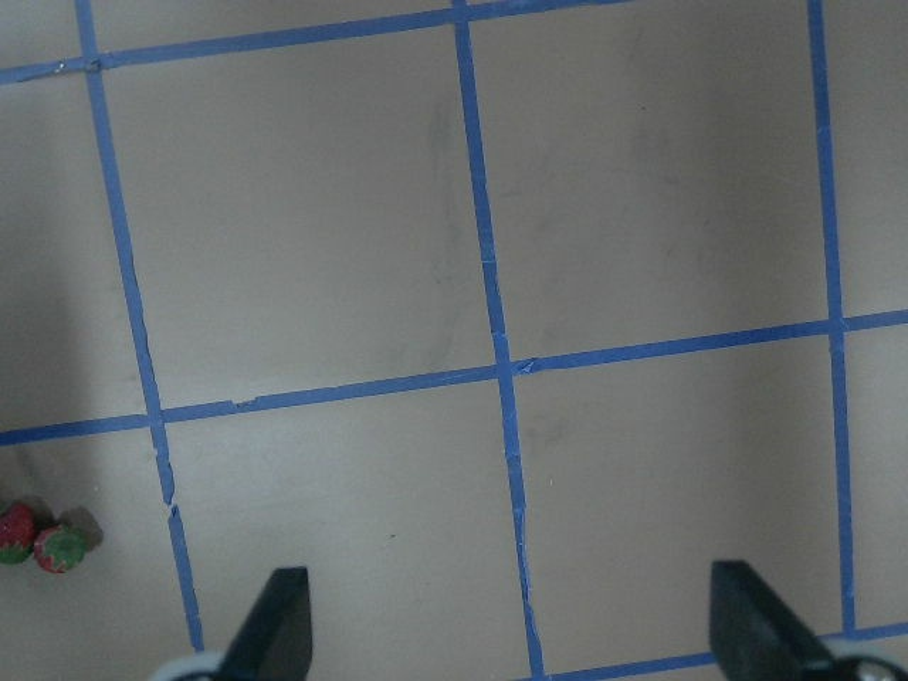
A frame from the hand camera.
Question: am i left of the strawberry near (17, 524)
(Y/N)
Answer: N

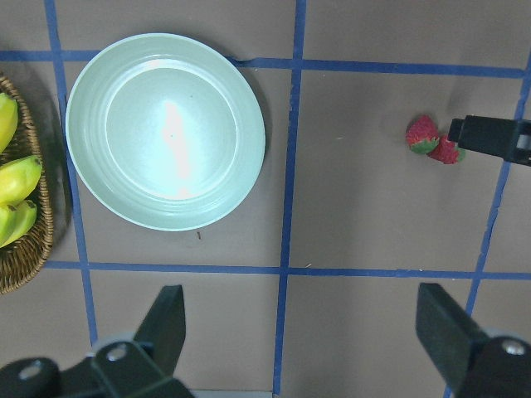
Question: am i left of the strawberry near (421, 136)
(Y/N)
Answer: Y

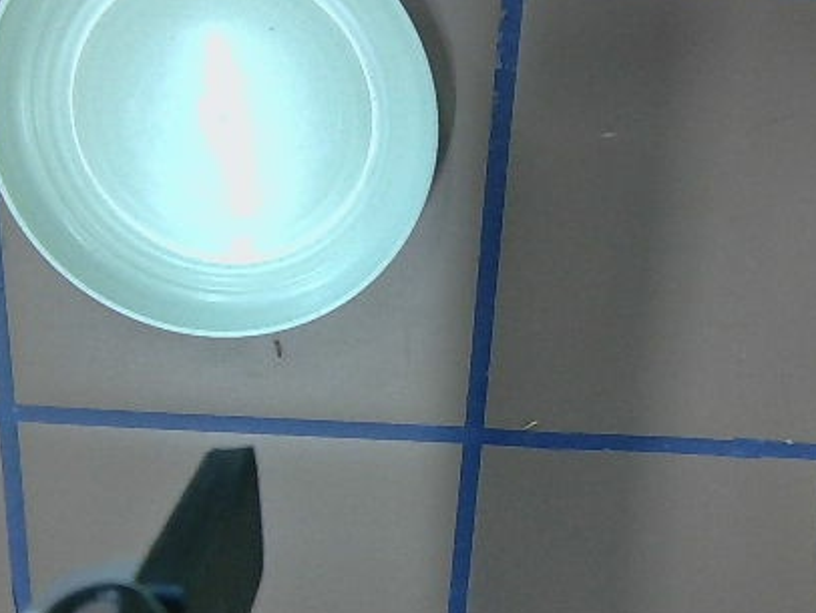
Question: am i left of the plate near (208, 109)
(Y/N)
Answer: N

